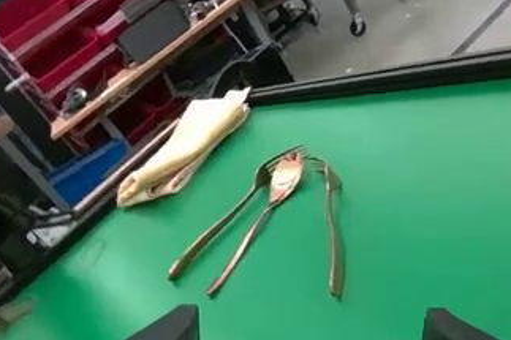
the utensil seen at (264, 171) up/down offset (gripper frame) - down 2.4 inches
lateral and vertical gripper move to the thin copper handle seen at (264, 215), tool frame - left 0.3 inches and down 3.4 inches
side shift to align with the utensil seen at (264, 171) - left 0.3 inches
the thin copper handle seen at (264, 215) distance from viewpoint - 17.7 inches
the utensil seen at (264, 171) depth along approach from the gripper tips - 15.4 inches
